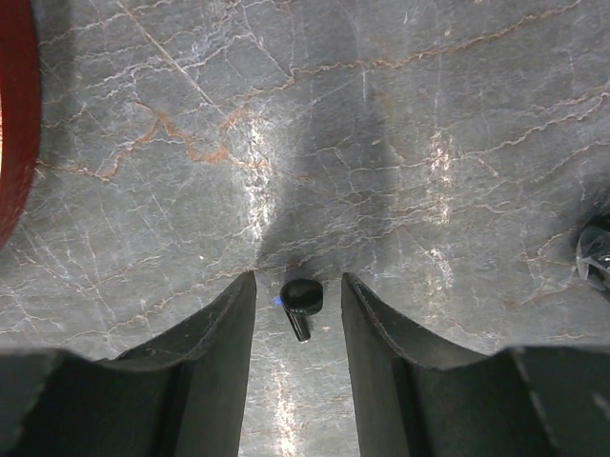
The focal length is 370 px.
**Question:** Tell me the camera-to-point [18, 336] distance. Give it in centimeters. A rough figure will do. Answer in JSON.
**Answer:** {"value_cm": 19}

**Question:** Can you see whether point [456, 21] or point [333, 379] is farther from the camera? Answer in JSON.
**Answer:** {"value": "point [333, 379]"}

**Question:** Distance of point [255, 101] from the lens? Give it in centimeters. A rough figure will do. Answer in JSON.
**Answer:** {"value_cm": 14}

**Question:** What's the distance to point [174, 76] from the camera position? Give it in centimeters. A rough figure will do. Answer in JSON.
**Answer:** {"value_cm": 14}

